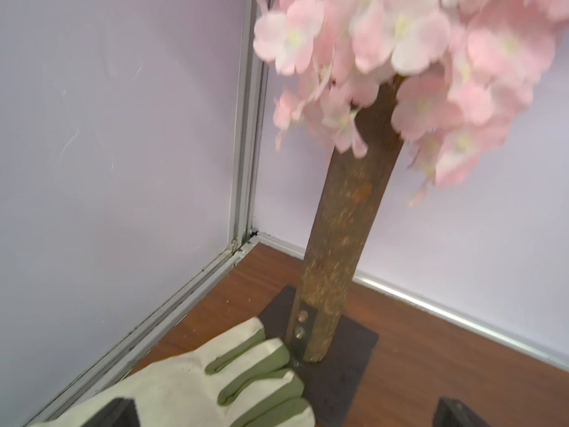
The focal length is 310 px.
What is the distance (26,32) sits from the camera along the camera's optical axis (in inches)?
8.70

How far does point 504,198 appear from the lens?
1.368 ft

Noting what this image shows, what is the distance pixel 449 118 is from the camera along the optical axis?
0.159 metres

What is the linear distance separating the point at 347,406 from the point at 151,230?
28.2 cm

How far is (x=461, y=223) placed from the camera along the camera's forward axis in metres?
0.455

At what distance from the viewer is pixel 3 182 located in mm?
228

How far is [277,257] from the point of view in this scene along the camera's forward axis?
518mm

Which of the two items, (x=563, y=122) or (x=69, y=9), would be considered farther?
(x=563, y=122)

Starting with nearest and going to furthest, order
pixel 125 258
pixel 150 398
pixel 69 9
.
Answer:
pixel 69 9 → pixel 150 398 → pixel 125 258

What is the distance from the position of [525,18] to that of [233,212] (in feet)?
1.449

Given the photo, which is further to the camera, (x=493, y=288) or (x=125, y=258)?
(x=493, y=288)

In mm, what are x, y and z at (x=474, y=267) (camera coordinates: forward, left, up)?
(465, -283, -77)

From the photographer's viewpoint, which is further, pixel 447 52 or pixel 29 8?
pixel 29 8

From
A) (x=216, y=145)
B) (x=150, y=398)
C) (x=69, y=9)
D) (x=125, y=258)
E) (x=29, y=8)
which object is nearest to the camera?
(x=29, y=8)

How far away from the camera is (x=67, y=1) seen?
0.240m

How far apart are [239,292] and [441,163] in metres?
0.331

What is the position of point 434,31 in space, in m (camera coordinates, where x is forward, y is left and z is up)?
(0.139, -0.065, 0.073)

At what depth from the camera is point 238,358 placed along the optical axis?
1.069 feet

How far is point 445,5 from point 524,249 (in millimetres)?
411

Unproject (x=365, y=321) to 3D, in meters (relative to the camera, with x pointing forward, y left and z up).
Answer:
(0.425, -0.112, -0.140)

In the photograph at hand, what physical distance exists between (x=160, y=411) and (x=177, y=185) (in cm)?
23.1

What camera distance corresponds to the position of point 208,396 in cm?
29.5

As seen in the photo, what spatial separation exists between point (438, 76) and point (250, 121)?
365 millimetres
